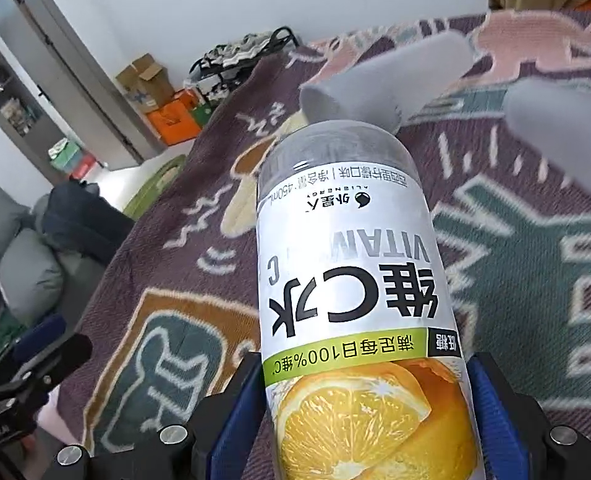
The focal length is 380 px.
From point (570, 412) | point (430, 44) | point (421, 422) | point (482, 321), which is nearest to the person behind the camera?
point (421, 422)

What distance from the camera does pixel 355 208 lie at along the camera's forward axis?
0.361 ft

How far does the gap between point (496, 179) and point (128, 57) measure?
109.50 inches

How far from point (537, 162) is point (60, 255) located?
1703 millimetres

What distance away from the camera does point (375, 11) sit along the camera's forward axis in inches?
60.86

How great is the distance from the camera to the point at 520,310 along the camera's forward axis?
0.194 m

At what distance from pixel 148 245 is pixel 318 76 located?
1.059 feet

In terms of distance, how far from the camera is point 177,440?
0.239 ft

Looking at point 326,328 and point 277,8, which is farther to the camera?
point 277,8

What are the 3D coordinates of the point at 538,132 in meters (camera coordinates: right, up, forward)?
(0.178, 0.085, 0.237)

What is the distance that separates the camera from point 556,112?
0.209 m

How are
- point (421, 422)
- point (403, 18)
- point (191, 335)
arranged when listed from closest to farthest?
point (421, 422) → point (191, 335) → point (403, 18)

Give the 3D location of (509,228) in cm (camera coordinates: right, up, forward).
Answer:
(14.5, 0.9, 23.1)

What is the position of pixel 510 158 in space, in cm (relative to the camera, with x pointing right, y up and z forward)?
(17.1, 6.9, 26.7)

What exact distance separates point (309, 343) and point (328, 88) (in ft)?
0.847

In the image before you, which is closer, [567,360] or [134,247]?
[567,360]

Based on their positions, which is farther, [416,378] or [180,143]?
[180,143]

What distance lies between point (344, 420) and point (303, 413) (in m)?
0.012

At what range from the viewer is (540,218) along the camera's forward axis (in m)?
0.223

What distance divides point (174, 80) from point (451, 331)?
271.1 cm

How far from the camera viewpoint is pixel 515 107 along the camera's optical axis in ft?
0.813

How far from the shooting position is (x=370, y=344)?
0.295ft

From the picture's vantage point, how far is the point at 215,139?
0.467 m
